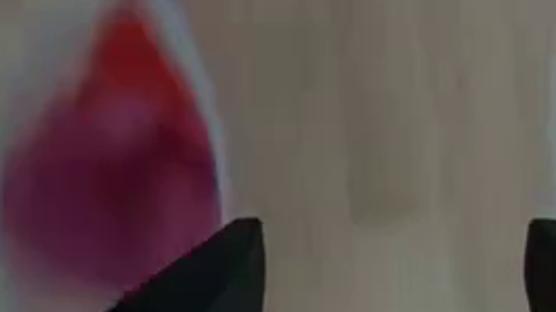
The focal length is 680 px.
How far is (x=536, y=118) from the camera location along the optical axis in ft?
1.024

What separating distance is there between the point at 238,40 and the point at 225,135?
42mm

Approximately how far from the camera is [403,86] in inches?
12.07

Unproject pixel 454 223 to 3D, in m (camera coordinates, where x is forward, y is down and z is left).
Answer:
(0.306, 0.030, -0.080)

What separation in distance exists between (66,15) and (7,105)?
0.146 feet

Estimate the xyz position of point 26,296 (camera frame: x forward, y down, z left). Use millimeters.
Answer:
(286, 57, 101)

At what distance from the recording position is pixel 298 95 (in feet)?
0.989

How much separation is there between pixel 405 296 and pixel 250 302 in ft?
0.716

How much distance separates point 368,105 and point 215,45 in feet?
0.238

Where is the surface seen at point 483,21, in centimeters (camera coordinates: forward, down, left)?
(31.2, -6.3, -9.7)

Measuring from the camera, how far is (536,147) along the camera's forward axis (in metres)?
0.312

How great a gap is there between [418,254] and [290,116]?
8.4 centimetres

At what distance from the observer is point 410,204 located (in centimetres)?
30.4

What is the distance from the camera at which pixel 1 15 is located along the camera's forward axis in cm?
29.1

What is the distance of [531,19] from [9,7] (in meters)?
0.233

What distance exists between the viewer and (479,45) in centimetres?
31.1

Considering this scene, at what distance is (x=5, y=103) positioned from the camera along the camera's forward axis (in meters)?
0.289

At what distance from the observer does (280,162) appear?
0.299 m
